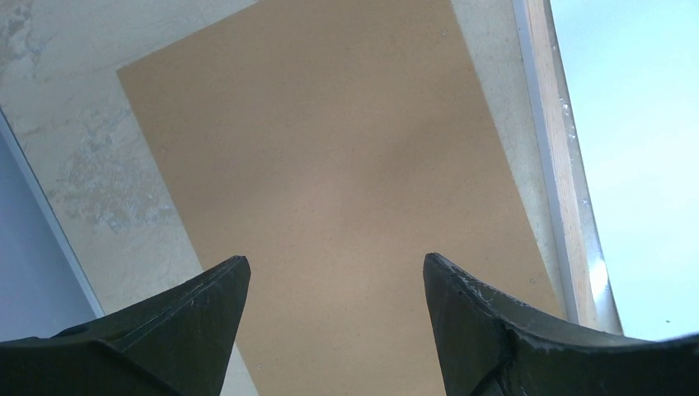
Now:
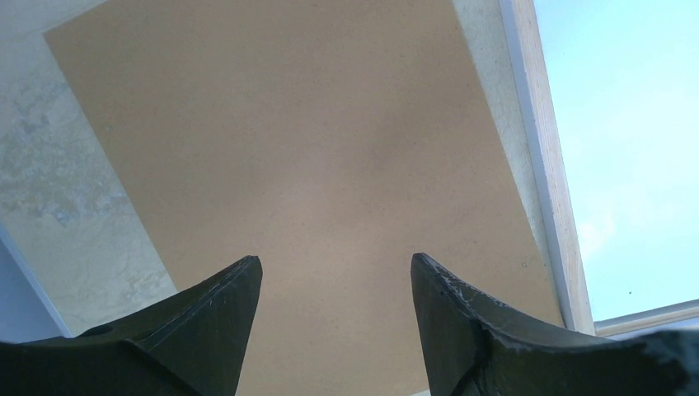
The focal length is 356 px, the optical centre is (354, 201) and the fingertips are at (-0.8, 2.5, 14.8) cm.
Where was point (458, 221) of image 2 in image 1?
[471, 239]
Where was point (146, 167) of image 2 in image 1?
[192, 183]
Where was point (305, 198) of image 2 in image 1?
[326, 212]
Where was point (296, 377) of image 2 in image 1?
[318, 381]
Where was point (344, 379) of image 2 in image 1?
[363, 385]
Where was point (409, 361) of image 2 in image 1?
[425, 369]
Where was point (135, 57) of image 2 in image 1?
[191, 90]
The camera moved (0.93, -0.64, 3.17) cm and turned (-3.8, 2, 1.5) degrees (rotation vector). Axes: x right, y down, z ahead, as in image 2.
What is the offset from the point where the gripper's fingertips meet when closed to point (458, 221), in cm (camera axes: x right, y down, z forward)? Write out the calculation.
Match in image 1: (471, 239)
Lens distortion: small
Corrected for the turn = (471, 239) rotated by (3.8, -2, -1.5) degrees = (458, 212)
Parallax in y = 212 - 221 = -9 px, too small to triangulate
Depth ~ 29.2 cm
Right of the camera = (x - centre x) * depth / focal length = (458 - 354) * 29.2 / 356 = 8.5 cm
Down from the camera = (y - centre y) * depth / focal length = (221 - 201) * 29.2 / 356 = 1.6 cm
From the fingertips = (right, down, depth) - fingertips = (8.5, 1.6, 29.2) - (-0.8, 2.5, 14.8) = (9.3, -0.9, 14.4) cm
Is that point where the fingertips would close? no
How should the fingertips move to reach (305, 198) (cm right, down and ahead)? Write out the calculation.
Match in image 1: (326, 212)
Lens distortion: small
Corrected for the turn = (326, 212) rotated by (3.8, -2, -1.5) degrees = (313, 189)
Parallax in y = 189 - 198 = -9 px, too small to triangulate
Depth ~ 29.6 cm
Right of the camera = (x - centre x) * depth / focal length = (305 - 354) * 29.6 / 356 = -4.1 cm
Down from the camera = (y - centre y) * depth / focal length = (198 - 201) * 29.6 / 356 = -0.2 cm
From the fingertips = (right, down, depth) - fingertips = (-4.1, -0.2, 29.6) - (-0.8, 2.5, 14.8) = (-3.3, -2.7, 14.8) cm
Is that point where the fingertips would close? no
